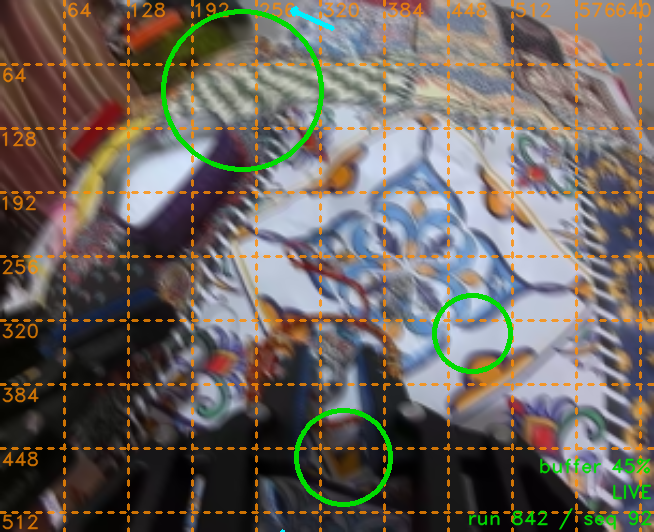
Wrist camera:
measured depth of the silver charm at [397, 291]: 0.13 meters
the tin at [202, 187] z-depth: 0.16 meters
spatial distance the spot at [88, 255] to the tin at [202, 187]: 0.12 meters
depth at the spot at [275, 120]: 0.20 meters
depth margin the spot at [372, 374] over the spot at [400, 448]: 0.03 meters
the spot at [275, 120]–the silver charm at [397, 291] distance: 0.15 meters
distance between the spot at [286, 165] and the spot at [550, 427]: 0.19 meters
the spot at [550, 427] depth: 0.07 meters
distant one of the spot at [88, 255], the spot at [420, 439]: the spot at [88, 255]
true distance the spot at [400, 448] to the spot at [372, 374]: 0.03 meters
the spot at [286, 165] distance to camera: 0.18 meters
